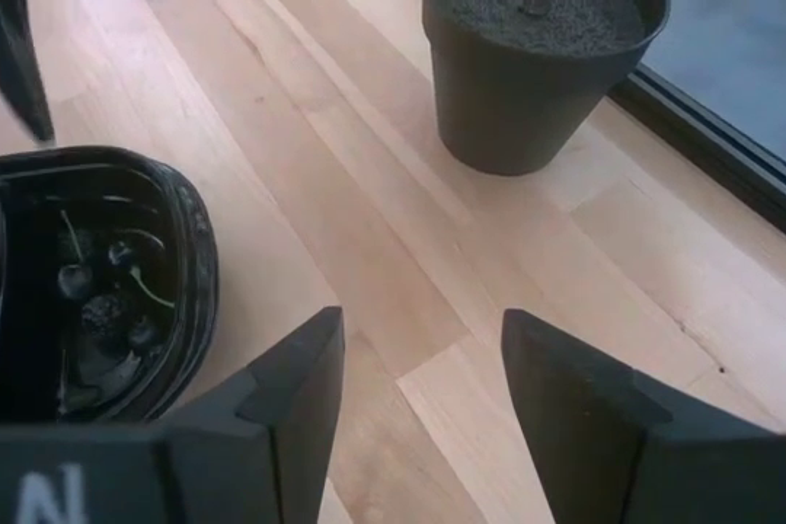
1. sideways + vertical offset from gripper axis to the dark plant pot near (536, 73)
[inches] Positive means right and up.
[2.3, 2.4]
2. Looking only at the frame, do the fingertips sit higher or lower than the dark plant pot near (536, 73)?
lower
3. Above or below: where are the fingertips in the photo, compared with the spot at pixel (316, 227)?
below
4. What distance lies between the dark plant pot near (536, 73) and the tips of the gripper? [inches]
6.3
